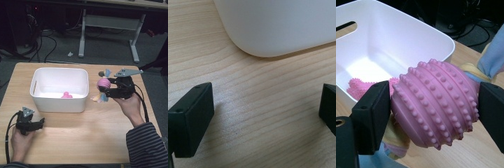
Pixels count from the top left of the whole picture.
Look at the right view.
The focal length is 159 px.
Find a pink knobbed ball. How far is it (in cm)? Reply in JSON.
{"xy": [435, 102], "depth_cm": 8.4}
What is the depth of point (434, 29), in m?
0.28
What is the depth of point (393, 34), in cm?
37.6
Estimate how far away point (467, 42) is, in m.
1.61
